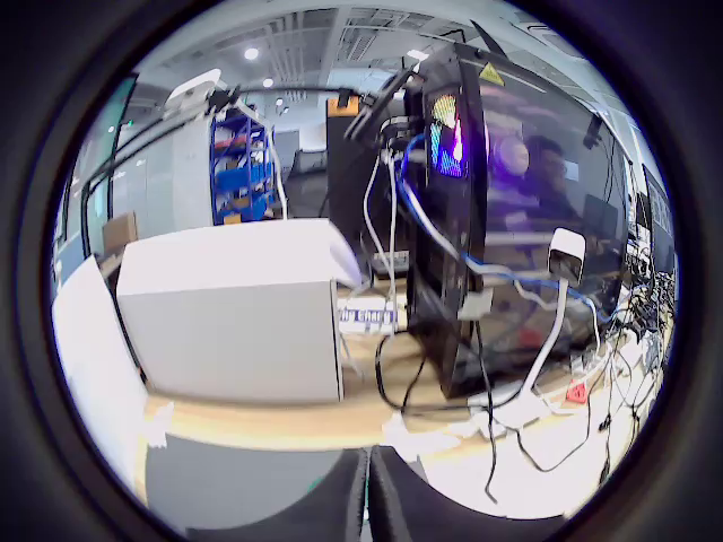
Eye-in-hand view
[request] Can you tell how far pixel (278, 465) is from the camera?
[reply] 303 mm
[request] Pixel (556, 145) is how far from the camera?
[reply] 276 mm
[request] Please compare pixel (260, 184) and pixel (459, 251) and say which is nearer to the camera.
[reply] pixel (459, 251)
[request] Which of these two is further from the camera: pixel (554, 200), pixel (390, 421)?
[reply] pixel (390, 421)
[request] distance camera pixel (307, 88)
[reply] 299 mm
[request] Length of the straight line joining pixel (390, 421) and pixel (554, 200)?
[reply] 357 mm
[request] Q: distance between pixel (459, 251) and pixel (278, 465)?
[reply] 332 mm
